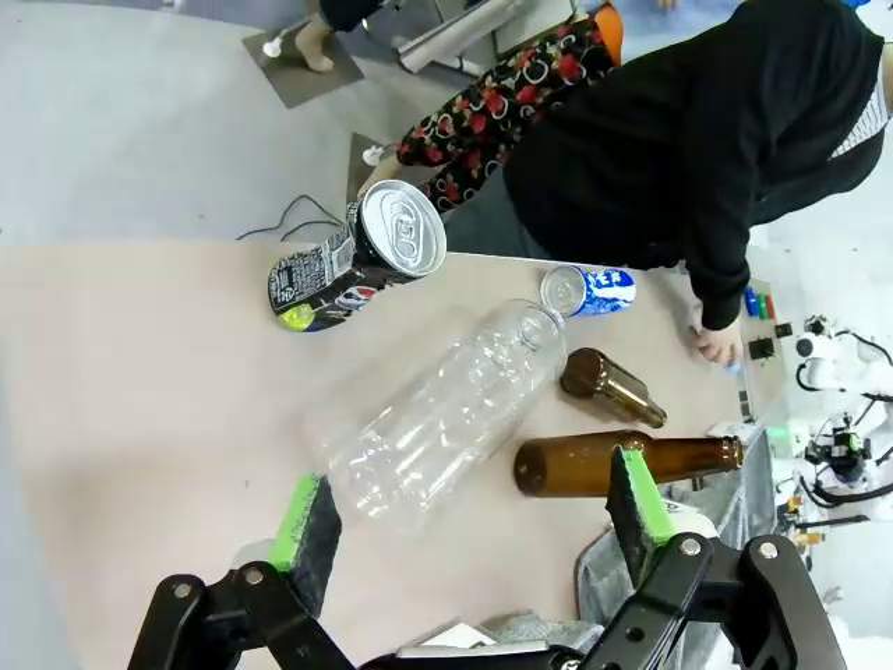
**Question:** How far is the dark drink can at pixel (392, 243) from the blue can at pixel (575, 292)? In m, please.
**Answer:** The estimated distance from the blue can at pixel (575, 292) to the dark drink can at pixel (392, 243) is 0.293 m.

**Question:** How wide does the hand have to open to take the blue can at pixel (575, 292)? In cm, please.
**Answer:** The estimated width of the blue can at pixel (575, 292) is 4.5 cm.

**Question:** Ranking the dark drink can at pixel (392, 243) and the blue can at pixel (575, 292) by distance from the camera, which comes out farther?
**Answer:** Comparing the blue can at pixel (575, 292) and the dark drink can at pixel (392, 243), the more distant object is the blue can.

